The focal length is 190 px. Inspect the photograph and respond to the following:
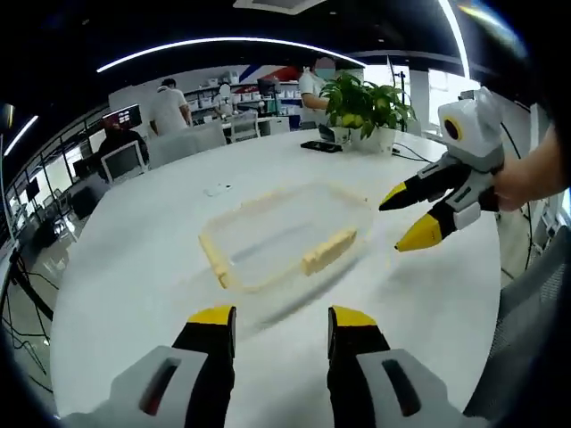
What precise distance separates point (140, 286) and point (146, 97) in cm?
548.1

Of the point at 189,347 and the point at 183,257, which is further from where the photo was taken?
the point at 183,257

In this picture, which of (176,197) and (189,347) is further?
(176,197)

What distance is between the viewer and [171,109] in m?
1.661

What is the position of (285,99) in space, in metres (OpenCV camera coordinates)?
(0.104, -3.515, 4.643)

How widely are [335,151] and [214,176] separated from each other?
442 mm

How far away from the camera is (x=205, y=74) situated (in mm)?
3922

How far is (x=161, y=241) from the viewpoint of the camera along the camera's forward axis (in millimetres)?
285

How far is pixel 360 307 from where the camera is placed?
6.74 inches

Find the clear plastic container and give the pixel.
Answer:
(285,233)

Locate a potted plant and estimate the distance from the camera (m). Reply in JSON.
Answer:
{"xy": [366, 102], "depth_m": 0.530}

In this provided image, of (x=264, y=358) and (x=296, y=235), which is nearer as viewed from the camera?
(x=264, y=358)

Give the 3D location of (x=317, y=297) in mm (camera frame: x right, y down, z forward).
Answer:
(37, 82, 189)

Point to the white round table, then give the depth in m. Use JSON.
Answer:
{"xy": [133, 267], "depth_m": 0.231}

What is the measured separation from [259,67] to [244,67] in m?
0.485

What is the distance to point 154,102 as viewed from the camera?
5.085ft

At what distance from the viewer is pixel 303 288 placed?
0.200m

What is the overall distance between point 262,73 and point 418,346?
6673mm

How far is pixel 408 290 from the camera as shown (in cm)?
17.6

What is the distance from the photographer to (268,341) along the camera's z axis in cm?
15.0

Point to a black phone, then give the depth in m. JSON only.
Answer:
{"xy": [319, 145], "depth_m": 0.706}

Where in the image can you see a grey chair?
(535,338)
